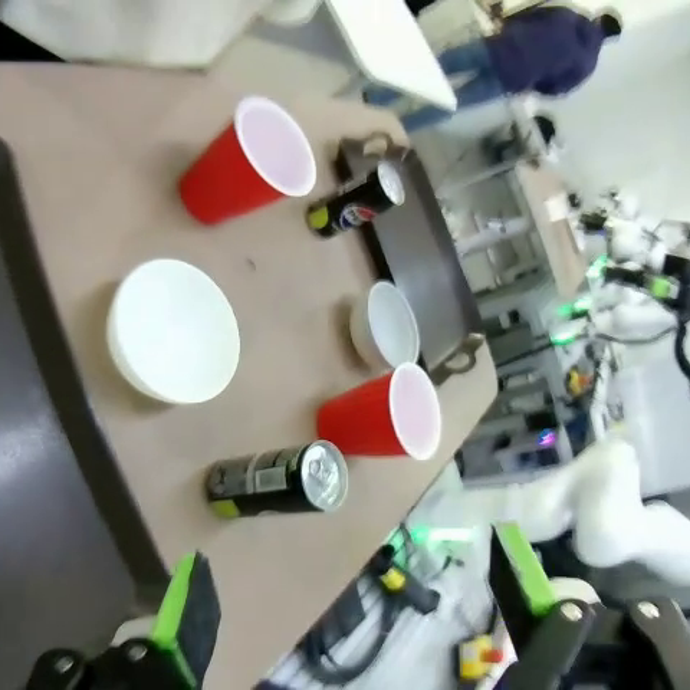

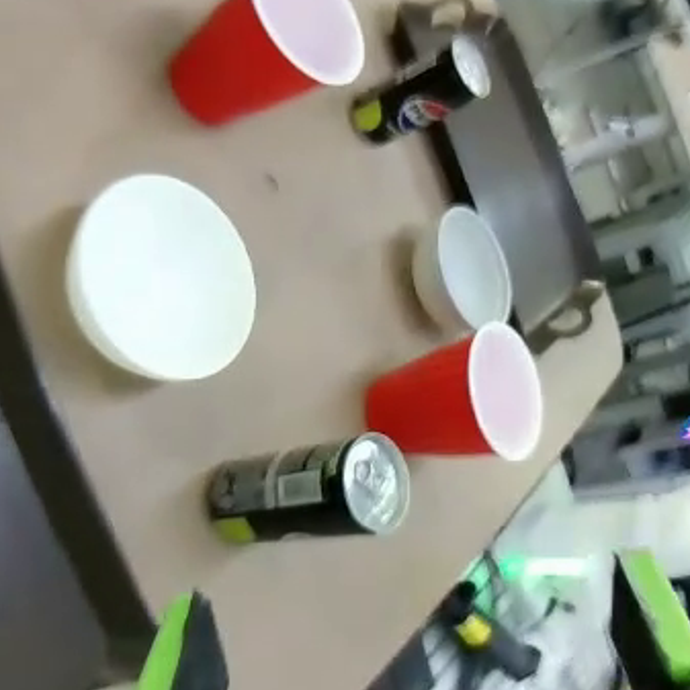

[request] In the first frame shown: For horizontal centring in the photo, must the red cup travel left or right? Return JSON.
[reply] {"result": "right"}
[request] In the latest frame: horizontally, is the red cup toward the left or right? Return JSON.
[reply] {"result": "left"}
